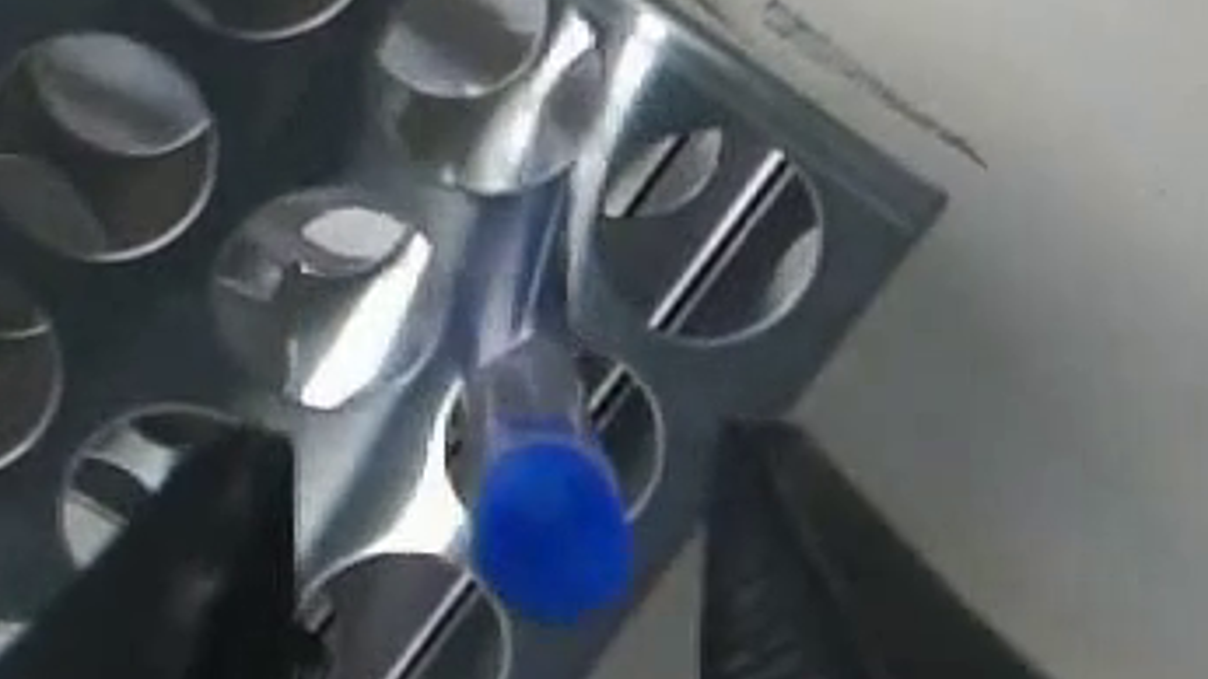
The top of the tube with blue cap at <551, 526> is 12.1 centimeters above the tabletop.
